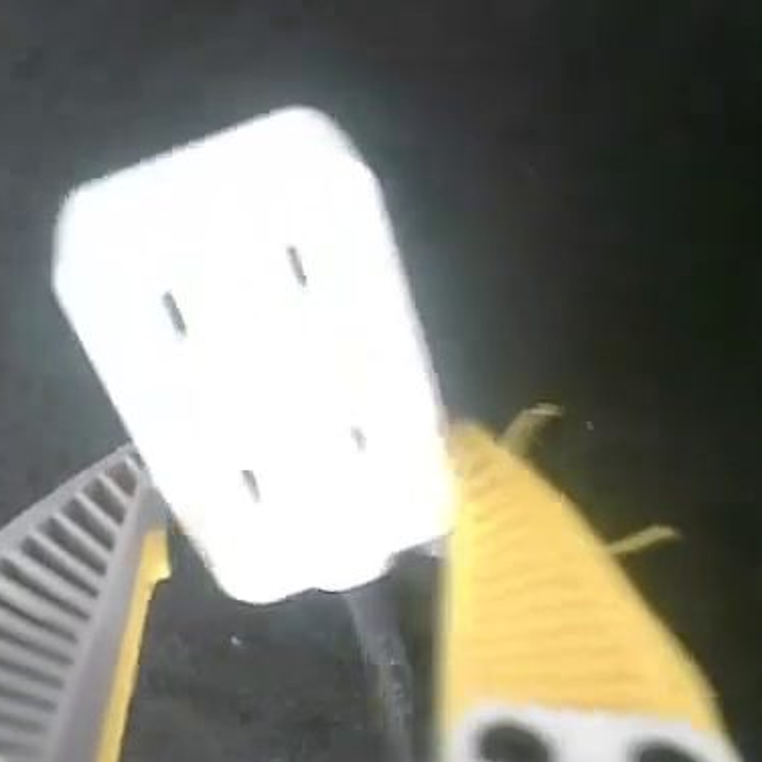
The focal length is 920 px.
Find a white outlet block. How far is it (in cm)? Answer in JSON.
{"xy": [232, 290], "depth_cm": 9.8}
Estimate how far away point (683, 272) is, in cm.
10.9
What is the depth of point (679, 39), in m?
0.10
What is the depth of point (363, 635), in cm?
13.1
